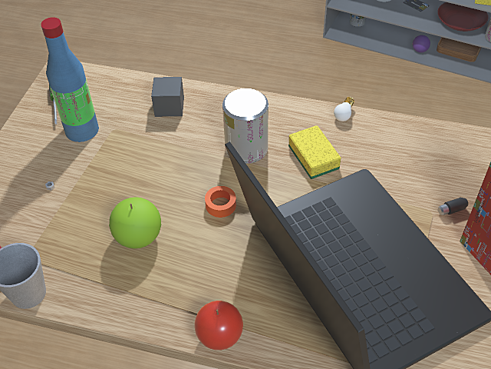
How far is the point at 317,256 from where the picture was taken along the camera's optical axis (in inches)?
39.43

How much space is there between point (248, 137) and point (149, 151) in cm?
18.8

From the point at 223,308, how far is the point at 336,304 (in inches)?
7.77

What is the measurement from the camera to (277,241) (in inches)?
36.57

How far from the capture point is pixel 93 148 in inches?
46.14

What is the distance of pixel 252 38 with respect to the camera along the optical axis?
105.80 inches

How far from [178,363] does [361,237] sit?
0.950 metres

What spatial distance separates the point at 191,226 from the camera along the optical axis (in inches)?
41.64

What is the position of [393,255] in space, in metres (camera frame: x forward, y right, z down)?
(1.001, 0.221, 0.106)

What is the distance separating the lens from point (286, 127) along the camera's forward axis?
119.7 centimetres

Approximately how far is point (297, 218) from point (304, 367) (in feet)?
0.783

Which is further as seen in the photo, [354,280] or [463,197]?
[463,197]

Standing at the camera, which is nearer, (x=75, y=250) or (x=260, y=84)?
(x=75, y=250)

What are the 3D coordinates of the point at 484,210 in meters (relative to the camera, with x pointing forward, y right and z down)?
(0.944, 0.336, 0.036)

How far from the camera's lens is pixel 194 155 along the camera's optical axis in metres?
1.154

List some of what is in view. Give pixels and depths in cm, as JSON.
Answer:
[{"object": "bottle", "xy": [68, 85], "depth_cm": 108.4}, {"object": "sponge", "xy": [314, 151], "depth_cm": 111.8}]

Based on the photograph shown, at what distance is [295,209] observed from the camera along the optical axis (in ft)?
3.478

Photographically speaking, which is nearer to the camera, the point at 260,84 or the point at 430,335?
the point at 430,335
